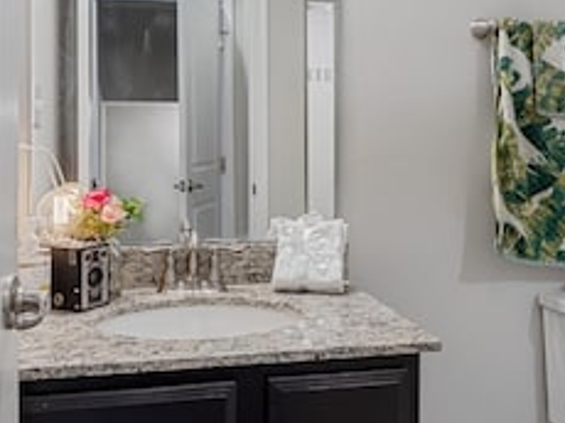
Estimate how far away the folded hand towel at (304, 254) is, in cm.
173.2
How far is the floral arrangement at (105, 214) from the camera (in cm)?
159.0
